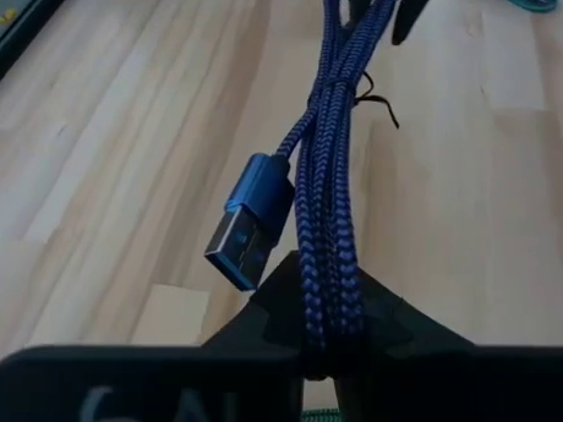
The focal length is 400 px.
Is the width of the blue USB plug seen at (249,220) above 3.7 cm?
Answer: Nope.
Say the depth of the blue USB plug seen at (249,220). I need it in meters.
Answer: 0.101
